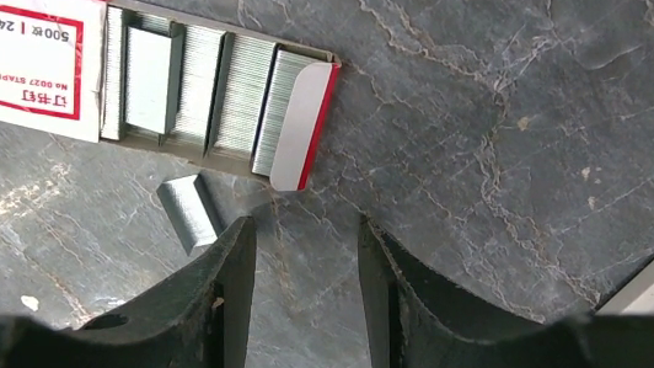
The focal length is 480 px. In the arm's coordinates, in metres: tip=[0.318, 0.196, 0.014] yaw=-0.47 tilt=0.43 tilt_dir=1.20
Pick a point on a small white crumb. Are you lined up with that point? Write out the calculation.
Small white crumb: at (32, 303)
Where the gripper would land: (305, 221)
Error right in the image ≈ -0.102 m
Error up in the image ≈ -0.040 m
Image right, in the arm's axes = (cos(yaw), sin(yaw)) = (cos(-0.47), sin(-0.47)) = (0.892, -0.453)
Image up, in the arm's axes = (-sin(yaw), cos(yaw)) = (0.453, 0.892)
Move = error right × image right + error up × image up = -0.102 × (0.892, -0.453) + (-0.040) × (0.453, 0.892) = (-0.109, 0.011) m
Target = tip + move = (0.318, 0.196) + (-0.109, 0.011) = (0.209, 0.207) m
Length of the move = √((-0.109)² + 0.011²) = 0.110 m
Lined up (within 0.02 m)? 0.110 ≥ 0.02, so no
